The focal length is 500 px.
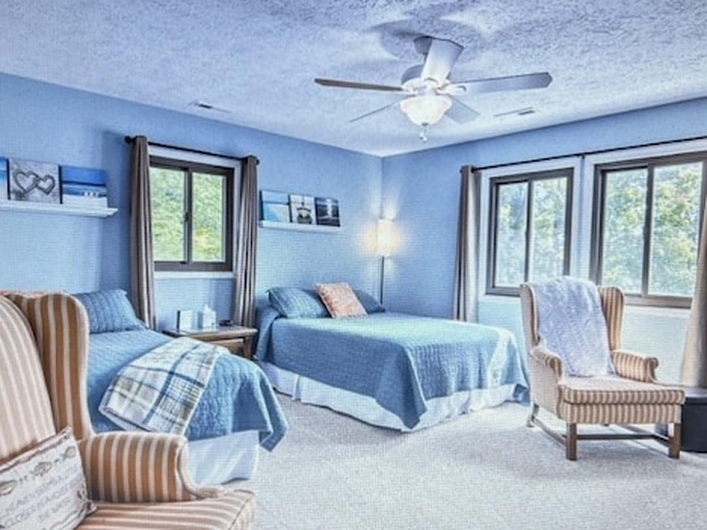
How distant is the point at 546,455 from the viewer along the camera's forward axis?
10.3 ft

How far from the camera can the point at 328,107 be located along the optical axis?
13.3ft

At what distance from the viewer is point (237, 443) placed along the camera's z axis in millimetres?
2801

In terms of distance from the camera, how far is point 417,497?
259 centimetres

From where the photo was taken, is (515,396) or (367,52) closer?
(367,52)

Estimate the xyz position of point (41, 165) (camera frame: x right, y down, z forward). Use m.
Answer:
(-2.30, -0.75, 3.76)

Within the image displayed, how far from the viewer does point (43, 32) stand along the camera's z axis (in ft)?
9.35

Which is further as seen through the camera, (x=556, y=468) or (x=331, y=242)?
(x=331, y=242)

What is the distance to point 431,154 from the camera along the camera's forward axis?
5.50m

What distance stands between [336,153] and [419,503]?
12.9 feet

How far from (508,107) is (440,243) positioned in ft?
6.06

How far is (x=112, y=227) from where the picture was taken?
13.6ft

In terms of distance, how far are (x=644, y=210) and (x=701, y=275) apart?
0.73 meters

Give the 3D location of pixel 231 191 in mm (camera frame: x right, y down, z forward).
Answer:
(-1157, -718, 4817)

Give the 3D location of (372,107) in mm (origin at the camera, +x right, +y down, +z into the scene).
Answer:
(160, -1298, 4055)

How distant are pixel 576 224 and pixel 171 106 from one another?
3636 millimetres

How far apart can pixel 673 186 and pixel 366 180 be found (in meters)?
3.15

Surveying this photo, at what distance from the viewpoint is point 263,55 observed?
3019 millimetres

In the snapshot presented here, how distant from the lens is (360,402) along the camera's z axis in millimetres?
3753

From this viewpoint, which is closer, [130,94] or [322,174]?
[130,94]

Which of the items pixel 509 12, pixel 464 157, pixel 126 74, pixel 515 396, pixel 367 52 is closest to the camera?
pixel 509 12

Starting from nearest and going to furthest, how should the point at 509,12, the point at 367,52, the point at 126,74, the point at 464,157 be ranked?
1. the point at 509,12
2. the point at 367,52
3. the point at 126,74
4. the point at 464,157

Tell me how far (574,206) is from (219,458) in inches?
135
